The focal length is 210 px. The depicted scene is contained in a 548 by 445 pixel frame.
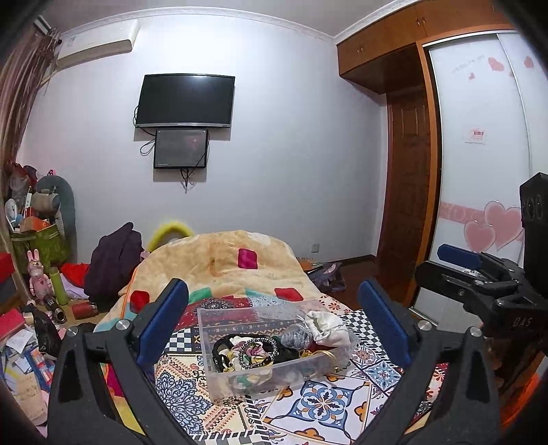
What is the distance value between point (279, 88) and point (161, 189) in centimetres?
128.6

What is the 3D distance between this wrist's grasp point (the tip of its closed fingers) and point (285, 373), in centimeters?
22.6

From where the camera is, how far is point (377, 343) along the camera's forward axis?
37.6 cm

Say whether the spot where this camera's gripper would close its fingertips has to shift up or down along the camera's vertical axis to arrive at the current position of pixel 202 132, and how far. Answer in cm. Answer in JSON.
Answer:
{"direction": "up", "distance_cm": 68.0}

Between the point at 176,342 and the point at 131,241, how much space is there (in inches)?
27.12

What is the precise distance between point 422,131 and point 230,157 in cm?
186.6

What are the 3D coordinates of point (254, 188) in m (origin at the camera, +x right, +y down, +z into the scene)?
(-0.160, -0.265, 1.691)

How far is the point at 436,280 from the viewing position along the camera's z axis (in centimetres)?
10.8

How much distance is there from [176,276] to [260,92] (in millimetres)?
1532

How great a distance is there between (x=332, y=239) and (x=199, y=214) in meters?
1.321

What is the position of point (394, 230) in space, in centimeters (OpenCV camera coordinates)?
(132.9, 10.8, 205.7)

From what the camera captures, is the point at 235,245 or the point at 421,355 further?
the point at 235,245

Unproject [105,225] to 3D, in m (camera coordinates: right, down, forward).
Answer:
(-1.342, 0.037, 1.277)

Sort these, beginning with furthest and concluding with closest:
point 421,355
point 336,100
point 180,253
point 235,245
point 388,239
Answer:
point 388,239
point 336,100
point 235,245
point 180,253
point 421,355

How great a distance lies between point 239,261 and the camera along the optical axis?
33.00 inches

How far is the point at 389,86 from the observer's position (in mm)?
1708

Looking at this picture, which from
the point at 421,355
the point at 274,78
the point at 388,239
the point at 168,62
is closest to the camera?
the point at 421,355

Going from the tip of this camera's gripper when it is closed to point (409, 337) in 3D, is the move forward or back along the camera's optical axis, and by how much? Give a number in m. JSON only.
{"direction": "back", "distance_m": 0.054}

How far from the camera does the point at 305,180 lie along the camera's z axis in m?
1.845

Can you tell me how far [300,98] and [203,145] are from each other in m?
0.968

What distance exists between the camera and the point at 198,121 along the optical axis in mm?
1339

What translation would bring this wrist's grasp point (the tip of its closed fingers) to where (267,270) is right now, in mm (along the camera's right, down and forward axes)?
(-28, 169, 719)

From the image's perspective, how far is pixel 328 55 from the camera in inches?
64.91

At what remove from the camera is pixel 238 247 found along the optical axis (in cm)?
87.7

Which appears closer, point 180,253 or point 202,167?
point 180,253

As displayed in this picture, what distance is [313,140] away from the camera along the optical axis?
1.791 m

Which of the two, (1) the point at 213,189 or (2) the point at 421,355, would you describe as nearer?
(2) the point at 421,355
